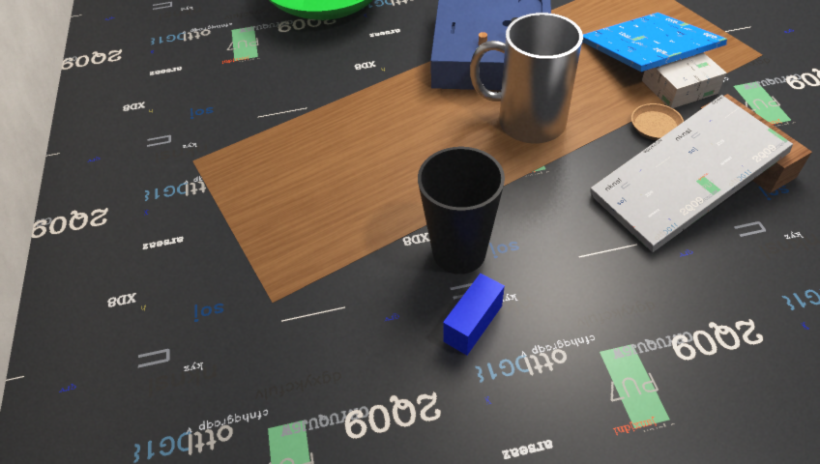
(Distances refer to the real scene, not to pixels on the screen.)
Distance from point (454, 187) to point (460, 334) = 5.6 in
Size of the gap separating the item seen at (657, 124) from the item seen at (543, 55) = 2.8 in
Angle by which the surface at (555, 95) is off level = 90°
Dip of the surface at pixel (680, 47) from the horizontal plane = 15°
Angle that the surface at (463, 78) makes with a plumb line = 0°
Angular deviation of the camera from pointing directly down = 38°
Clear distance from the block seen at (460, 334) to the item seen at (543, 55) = 8.2 in
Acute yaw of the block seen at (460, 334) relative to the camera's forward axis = 38°
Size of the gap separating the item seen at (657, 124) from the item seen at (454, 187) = 8.9 in
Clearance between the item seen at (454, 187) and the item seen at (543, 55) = 5.2 in
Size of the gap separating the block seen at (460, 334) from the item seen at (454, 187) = 0.9 in
